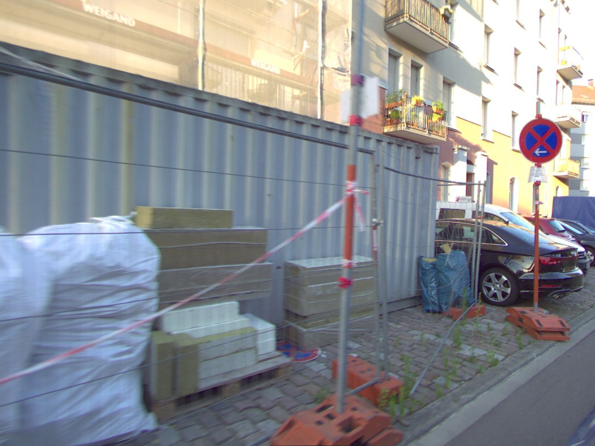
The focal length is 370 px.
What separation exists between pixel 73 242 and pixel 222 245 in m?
1.21

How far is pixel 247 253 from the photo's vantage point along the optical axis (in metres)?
3.48

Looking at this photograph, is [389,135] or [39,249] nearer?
[39,249]

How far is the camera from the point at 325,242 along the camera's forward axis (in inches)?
184

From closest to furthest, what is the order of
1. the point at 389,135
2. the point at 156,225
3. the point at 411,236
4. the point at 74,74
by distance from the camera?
the point at 74,74
the point at 156,225
the point at 389,135
the point at 411,236

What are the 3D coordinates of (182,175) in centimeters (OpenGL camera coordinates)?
(-107, 42, -347)

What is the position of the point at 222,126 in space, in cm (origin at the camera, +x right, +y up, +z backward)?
(-75, 94, -374)

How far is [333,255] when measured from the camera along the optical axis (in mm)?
4684

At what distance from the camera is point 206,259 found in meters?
3.16

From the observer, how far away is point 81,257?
220 cm

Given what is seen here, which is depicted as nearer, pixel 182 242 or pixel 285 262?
pixel 182 242

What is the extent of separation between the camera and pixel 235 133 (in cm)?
378

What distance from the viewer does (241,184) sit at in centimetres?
391

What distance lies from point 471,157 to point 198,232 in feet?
55.0

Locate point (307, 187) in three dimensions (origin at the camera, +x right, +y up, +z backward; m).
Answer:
(0.13, 0.40, -4.40)

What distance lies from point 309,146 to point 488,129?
17549 mm

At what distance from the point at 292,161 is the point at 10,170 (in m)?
2.52

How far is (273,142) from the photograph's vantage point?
13.4 ft

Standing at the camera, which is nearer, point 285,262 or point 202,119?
point 202,119

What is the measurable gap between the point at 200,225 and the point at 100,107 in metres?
1.20

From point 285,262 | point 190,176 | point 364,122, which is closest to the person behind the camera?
point 364,122

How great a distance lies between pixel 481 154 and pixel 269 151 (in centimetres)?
1609

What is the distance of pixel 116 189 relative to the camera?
10.4 ft
